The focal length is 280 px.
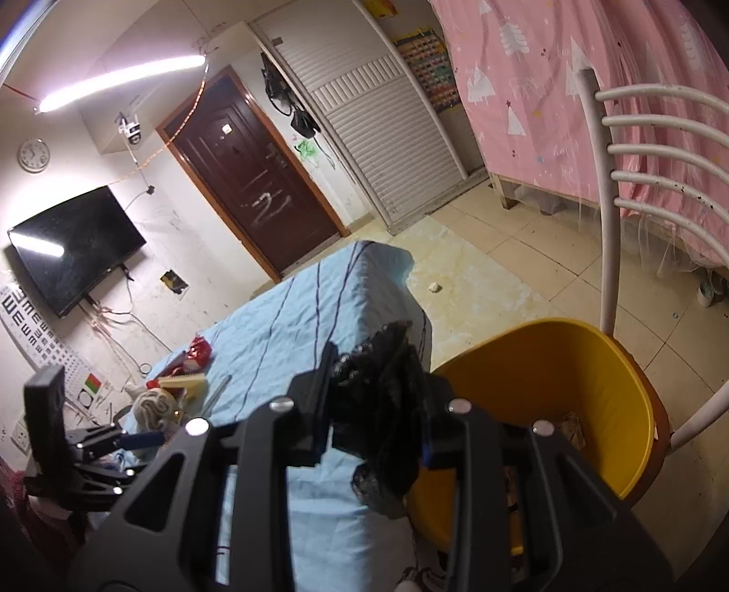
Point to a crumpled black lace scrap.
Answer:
(387, 433)

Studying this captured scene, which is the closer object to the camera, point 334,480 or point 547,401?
point 334,480

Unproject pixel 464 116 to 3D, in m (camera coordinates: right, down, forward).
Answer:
(0.740, -1.327, 1.797)

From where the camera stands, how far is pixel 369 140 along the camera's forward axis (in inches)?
68.74

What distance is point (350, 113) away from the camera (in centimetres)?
162.9

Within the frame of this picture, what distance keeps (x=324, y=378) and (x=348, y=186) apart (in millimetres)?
2553

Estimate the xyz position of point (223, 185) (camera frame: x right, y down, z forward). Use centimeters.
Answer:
(-134.5, -94.7, 223.3)

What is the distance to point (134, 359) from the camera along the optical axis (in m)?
1.033

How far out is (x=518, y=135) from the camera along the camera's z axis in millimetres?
1033

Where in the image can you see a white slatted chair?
(611, 228)

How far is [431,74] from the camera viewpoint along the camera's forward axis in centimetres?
160.4

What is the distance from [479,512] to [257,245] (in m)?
2.792

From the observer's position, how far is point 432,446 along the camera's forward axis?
0.066m

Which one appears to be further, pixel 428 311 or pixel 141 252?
pixel 141 252

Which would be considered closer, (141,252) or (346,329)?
(346,329)

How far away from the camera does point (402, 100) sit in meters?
1.643

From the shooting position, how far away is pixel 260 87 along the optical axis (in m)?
1.843

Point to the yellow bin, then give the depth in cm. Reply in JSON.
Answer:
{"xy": [570, 364], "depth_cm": 25.0}

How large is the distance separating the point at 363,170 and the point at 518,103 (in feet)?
3.815

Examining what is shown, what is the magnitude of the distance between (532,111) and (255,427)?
1.338 m
